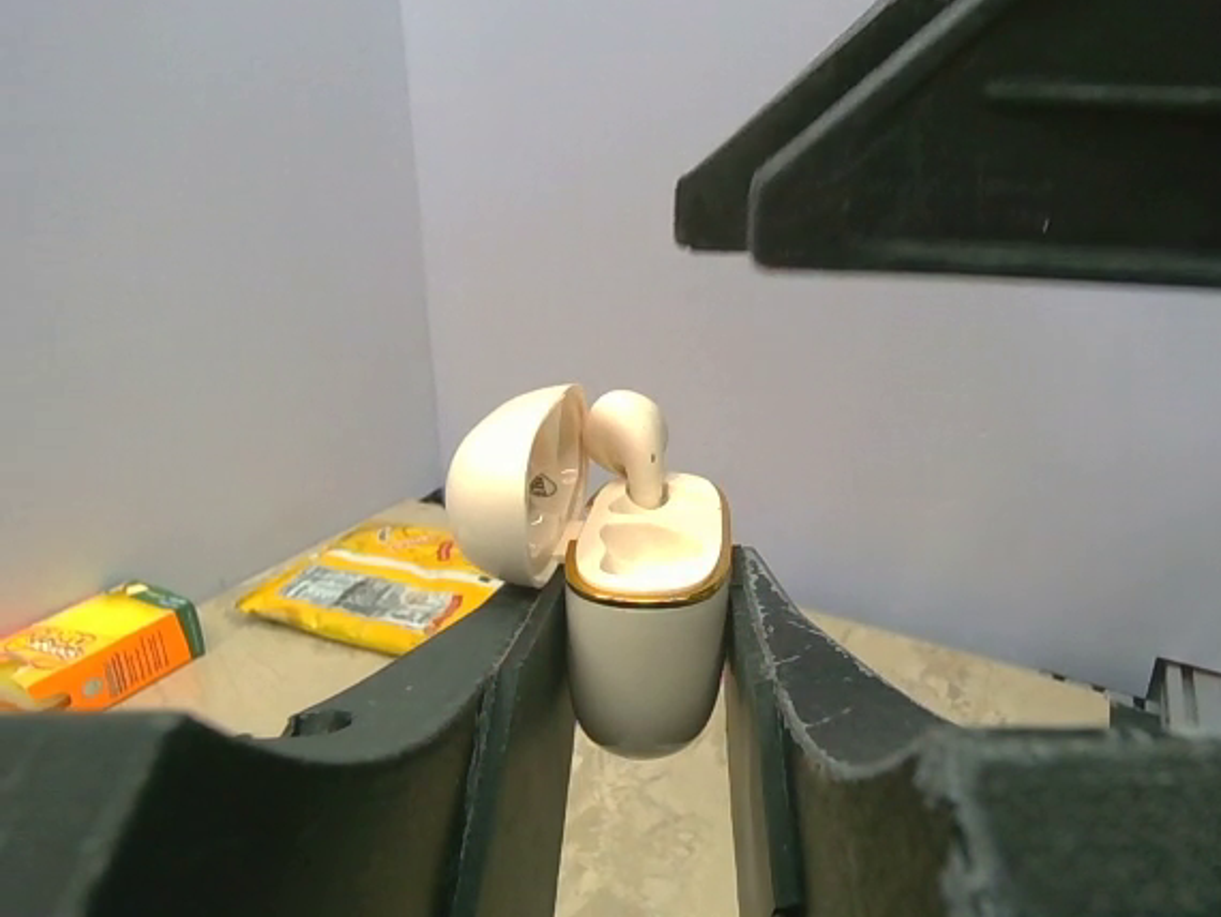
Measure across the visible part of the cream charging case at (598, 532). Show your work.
Physical size ≈ 5.1 cm
Edge pixels: (510, 402), (715, 703)
Size in the image = sqrt((715 - 510)^2 + (703 - 402)^2) = 364 px
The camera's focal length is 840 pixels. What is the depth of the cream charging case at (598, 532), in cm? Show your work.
Depth = focal length * physical size / size in the image = 840 * 5.1 / 364 = 11.8 cm
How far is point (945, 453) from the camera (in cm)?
68.1
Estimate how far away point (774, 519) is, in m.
0.771
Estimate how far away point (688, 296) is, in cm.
74.3
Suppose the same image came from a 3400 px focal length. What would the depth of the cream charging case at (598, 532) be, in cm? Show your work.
Depth = focal length * physical size / size in the image = 3400 * 5.1 / 364 = 47.6 cm
